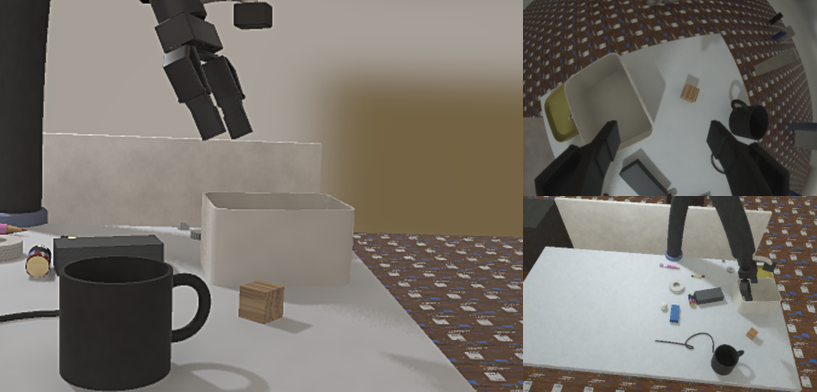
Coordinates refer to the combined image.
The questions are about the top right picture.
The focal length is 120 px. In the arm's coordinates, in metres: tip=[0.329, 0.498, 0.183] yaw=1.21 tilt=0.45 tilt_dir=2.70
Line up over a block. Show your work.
Block: pixel (644, 183)
Where the gripper would land: (656, 121)
Error right in the picture ≈ -0.028 m
Error up in the picture ≈ -0.140 m
Picture right, in the arm's axes = (cos(yaw), sin(yaw)) = (cos(1.21), sin(1.21)) = (0.353, 0.936)
Picture up, in the arm's axes = (-sin(yaw), cos(yaw)) = (-0.936, 0.353)
Move = error right × picture right + error up × picture up = -0.028 × (0.353, 0.936) + (-0.140) × (-0.936, 0.353) = (0.121, -0.076) m
Target = tip + move = (0.329, 0.498) + (0.121, -0.076) = (0.450, 0.422) m
Length of the move = √(0.121² + (-0.076)²) = 0.143 m
Lined up already (within 0.02 m)? 0.143 ≥ 0.02, so no
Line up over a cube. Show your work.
Cube: pixel (689, 93)
Where the gripper would land: (656, 121)
Error right in the picture ≈ 0.070 m
Error up in the picture ≈ 0.059 m
Picture right, in the arm's axes = (cos(yaw), sin(yaw)) = (cos(1.21), sin(1.21)) = (0.353, 0.936)
Picture up, in the arm's axes = (-sin(yaw), cos(yaw)) = (-0.936, 0.353)
Move = error right × picture right + error up × picture up = 0.070 × (0.353, 0.936) + 0.059 × (-0.936, 0.353) = (-0.031, 0.086) m
Target = tip + move = (0.329, 0.498) + (-0.031, 0.086) = (0.298, 0.584) m
Length of the move = √((-0.031)² + 0.086²) = 0.091 m
Lined up already (within 0.02 m)? 0.091 ≥ 0.02, so no
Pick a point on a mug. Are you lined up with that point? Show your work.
Mug: pixel (743, 120)
Where the gripper would land: (656, 121)
Error right in the picture ≈ 0.194 m
Error up in the picture ≈ -0.001 m
Picture right, in the arm's axes = (cos(yaw), sin(yaw)) = (cos(1.21), sin(1.21)) = (0.353, 0.936)
Picture up, in the arm's axes = (-sin(yaw), cos(yaw)) = (-0.936, 0.353)
Move = error right × picture right + error up × picture up = 0.194 × (0.353, 0.936) + (-0.001) × (-0.936, 0.353) = (0.069, 0.181) m
Target = tip + move = (0.329, 0.498) + (0.069, 0.181) = (0.398, 0.679) m
Length of the move = √(0.069² + 0.181²) = 0.194 m
Lined up (within 0.02 m)? 0.194 ≥ 0.02, so no
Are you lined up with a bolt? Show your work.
Bolt: pixel (570, 118)
Where the gripper would land: (656, 121)
Error right in the picture ≈ -0.215 m
Error up in the picture ≈ 0.001 m
Picture right, in the arm's axes = (cos(yaw), sin(yaw)) = (cos(1.21), sin(1.21)) = (0.353, 0.936)
Picture up, in the arm's axes = (-sin(yaw), cos(yaw)) = (-0.936, 0.353)
Move = error right × picture right + error up × picture up = -0.215 × (0.353, 0.936) + 0.001 × (-0.936, 0.353) = (-0.077, -0.201) m
Target = tip + move = (0.329, 0.498) + (-0.077, -0.201) = (0.252, 0.297) m
Length of the move = √((-0.077)² + (-0.201)²) = 0.215 m
Lined up (within 0.02 m)? 0.215 ≥ 0.02, so no
